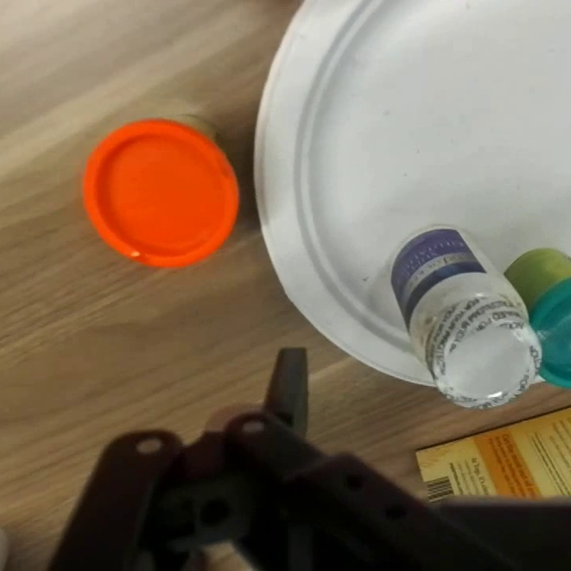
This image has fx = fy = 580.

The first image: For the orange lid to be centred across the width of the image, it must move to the right.
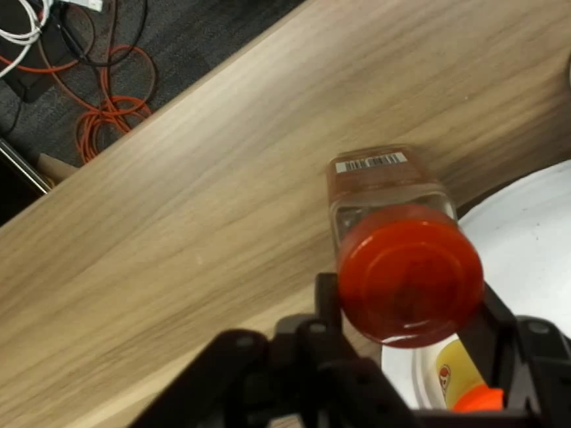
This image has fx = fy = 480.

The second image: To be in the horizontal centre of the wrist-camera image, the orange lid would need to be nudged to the left.
